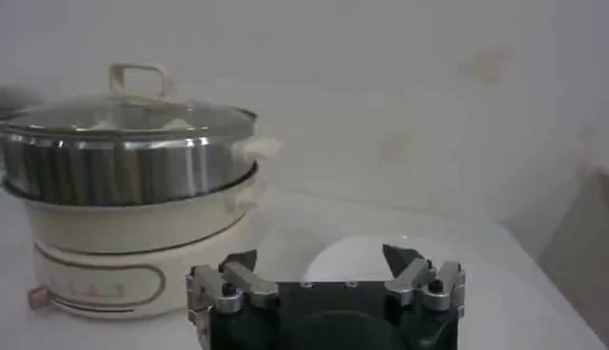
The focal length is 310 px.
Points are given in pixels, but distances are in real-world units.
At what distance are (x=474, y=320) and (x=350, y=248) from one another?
192 mm

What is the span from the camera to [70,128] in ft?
0.916

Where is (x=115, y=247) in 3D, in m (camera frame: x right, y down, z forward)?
(-0.197, 0.070, 0.317)

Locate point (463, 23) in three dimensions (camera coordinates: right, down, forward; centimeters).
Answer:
(29.8, -29.6, 58.1)

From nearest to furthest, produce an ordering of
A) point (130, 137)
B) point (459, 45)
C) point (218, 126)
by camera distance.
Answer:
1. point (130, 137)
2. point (218, 126)
3. point (459, 45)

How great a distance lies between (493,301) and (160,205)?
1.443 feet

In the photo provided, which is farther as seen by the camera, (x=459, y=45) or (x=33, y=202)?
(x=459, y=45)

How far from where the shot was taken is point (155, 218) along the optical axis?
316 mm

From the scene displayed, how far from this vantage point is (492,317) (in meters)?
0.392

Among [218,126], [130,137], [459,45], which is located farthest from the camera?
[459,45]

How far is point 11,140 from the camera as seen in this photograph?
0.276 meters

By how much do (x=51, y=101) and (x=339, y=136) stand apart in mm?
827

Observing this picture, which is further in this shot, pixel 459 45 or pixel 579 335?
pixel 459 45

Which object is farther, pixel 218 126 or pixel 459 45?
pixel 459 45

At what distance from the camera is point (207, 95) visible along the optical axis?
757 mm

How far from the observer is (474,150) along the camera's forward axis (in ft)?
2.113

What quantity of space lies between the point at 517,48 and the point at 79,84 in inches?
41.28

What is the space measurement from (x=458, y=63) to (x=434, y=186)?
258mm

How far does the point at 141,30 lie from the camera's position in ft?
2.471

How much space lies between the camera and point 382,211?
2.281ft

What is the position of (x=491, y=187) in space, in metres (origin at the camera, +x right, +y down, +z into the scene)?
(0.395, 0.018, 0.658)

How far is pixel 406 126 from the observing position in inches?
26.01

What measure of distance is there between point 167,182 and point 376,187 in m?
0.506
